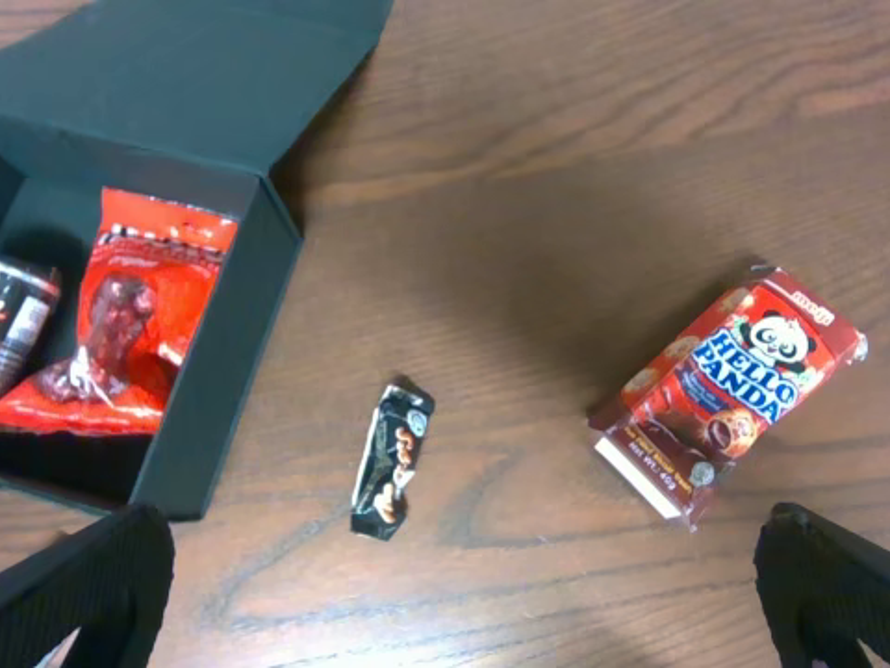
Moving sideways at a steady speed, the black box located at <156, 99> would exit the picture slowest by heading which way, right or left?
right
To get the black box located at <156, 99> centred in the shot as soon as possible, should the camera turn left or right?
left
